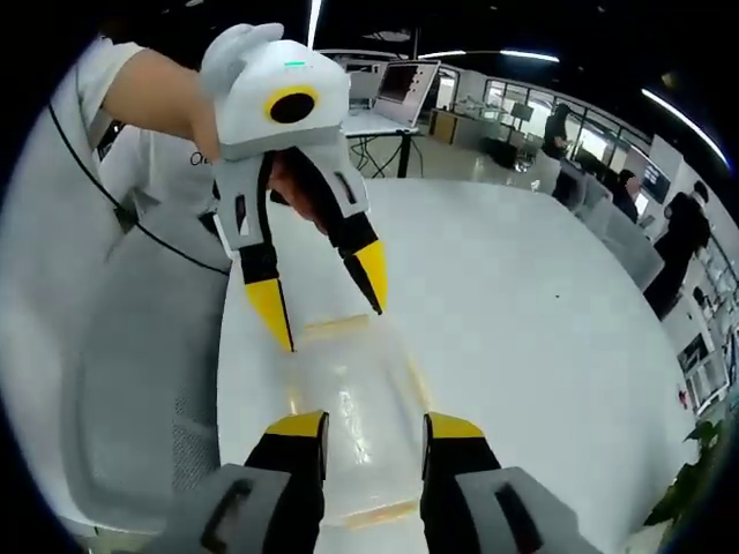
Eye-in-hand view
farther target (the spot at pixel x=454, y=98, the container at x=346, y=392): spot at pixel x=454, y=98
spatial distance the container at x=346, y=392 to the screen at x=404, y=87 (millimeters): 821
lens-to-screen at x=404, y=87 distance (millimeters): 545
